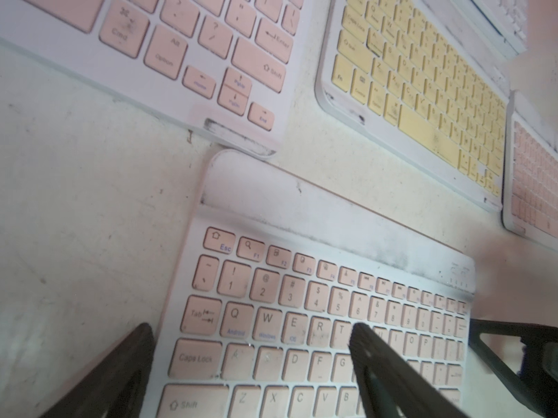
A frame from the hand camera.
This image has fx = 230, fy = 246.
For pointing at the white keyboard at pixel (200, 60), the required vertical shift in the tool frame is up.
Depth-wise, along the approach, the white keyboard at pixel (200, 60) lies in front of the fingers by 6.2 cm.
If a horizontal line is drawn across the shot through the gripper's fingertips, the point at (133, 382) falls below it.
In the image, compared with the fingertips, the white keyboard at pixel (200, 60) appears higher.
